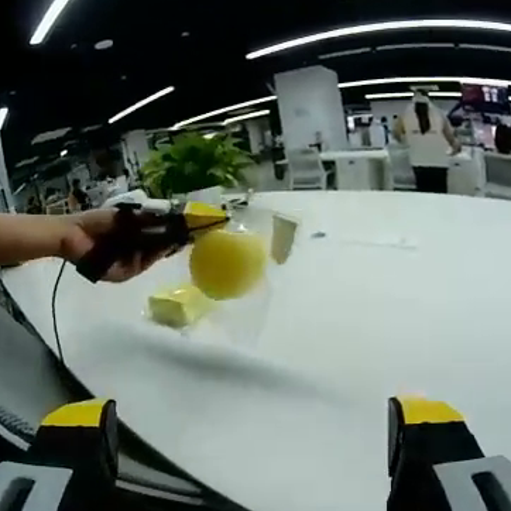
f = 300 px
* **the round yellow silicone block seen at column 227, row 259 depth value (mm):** 303
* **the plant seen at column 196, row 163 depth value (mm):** 891
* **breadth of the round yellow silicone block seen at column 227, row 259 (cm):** 8.0
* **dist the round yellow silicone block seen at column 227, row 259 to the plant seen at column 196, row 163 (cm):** 69.0
